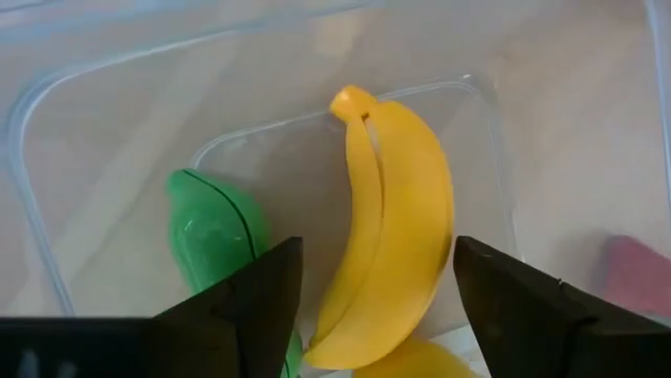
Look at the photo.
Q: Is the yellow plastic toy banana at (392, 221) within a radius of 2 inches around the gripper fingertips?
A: Yes
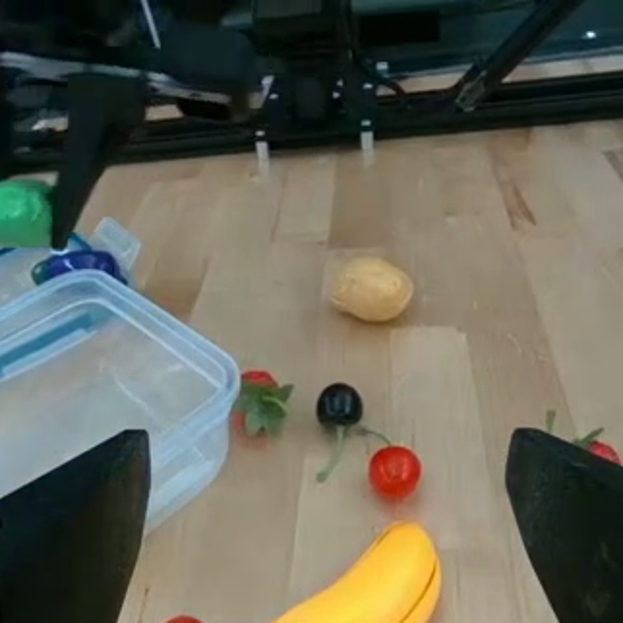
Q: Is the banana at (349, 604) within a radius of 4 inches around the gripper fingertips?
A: No
